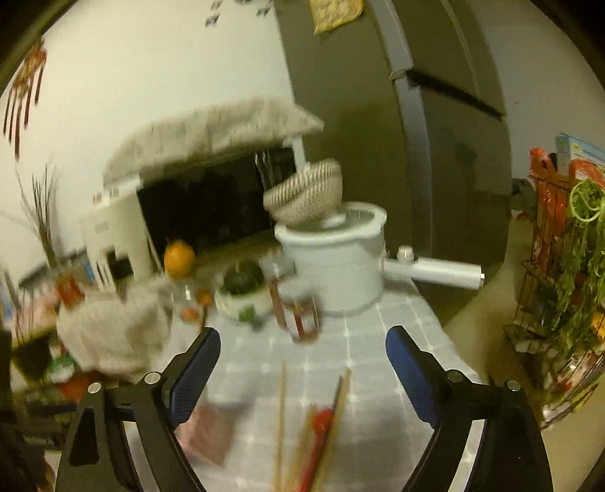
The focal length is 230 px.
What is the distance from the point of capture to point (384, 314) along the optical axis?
0.44 m

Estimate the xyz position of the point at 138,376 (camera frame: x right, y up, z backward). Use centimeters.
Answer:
(-55.0, -36.7, -56.6)

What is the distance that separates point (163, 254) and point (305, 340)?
423 millimetres

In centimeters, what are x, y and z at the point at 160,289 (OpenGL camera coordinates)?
(-41.4, -6.7, -57.6)

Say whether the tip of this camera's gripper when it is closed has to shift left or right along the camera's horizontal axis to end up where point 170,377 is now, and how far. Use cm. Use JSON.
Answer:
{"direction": "left", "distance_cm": 5.0}

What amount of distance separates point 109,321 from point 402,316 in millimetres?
781

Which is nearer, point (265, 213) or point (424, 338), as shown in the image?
point (424, 338)

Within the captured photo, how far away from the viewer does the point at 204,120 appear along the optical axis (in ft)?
1.48

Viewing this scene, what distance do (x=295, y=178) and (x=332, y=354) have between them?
31.7 centimetres

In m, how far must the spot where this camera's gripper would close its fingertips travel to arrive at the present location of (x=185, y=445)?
0.20

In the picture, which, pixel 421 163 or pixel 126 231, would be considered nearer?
pixel 421 163

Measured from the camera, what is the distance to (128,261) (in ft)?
1.76

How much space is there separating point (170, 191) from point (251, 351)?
42.5 cm

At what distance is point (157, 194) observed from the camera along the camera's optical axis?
47.5 cm

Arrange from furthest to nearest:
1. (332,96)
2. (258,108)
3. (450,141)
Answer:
1. (332,96)
2. (258,108)
3. (450,141)

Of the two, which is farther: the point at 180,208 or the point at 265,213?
the point at 265,213

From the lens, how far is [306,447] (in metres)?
0.23

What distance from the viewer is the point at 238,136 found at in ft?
1.65

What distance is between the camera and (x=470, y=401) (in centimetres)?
5.3

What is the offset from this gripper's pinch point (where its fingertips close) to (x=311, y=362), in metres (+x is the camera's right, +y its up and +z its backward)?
(0.011, -0.128, -0.245)

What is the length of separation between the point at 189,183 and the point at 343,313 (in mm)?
476

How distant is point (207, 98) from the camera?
68.1cm

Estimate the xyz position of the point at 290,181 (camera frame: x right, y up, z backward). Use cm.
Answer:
(-2.5, 15.2, -40.3)

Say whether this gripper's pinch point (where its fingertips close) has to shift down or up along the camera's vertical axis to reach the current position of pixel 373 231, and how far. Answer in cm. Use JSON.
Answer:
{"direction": "up", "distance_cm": 9.6}

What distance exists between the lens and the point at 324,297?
0.44 m

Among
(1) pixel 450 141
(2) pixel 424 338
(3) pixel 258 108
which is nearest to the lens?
(2) pixel 424 338

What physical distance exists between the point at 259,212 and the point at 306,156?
453 millimetres
